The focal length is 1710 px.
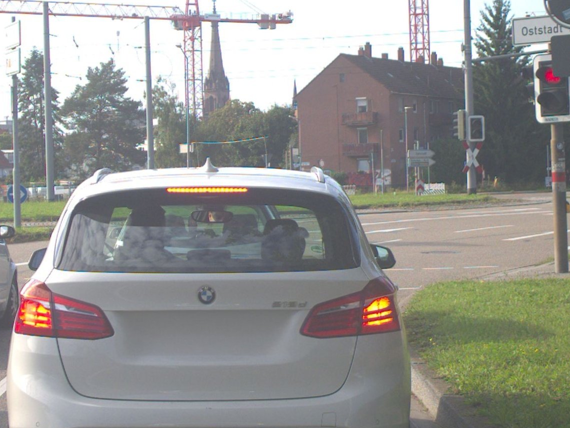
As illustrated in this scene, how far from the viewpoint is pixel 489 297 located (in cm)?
1832

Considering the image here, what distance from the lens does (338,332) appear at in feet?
23.3

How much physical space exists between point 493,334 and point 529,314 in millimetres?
1959

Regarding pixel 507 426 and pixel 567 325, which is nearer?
pixel 507 426

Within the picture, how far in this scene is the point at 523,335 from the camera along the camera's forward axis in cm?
1408

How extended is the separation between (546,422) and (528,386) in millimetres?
1455

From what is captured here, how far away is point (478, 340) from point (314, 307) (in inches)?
271

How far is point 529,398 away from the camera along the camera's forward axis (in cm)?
1051

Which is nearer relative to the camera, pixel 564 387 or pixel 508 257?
pixel 564 387

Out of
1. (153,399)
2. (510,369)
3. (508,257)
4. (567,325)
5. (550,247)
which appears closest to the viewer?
(153,399)

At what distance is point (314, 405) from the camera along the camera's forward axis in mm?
7019

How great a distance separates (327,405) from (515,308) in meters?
10.1

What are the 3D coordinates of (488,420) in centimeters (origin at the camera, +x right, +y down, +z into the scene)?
(116, 117, 982)

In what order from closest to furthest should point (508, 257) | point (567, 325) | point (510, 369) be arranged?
point (510, 369) < point (567, 325) < point (508, 257)

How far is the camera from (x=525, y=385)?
10.9 metres

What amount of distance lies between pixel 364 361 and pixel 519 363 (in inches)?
209

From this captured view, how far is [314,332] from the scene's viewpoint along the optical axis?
7008 millimetres

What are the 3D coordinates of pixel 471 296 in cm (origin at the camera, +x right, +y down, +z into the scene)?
(201, 89, 1856)

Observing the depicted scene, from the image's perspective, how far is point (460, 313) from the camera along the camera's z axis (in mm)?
16098

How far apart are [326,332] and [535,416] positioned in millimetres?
2910

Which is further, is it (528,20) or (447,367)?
(528,20)

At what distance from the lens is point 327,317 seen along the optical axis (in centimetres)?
701

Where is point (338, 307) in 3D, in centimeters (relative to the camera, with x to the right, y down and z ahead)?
(22, 38, 705)
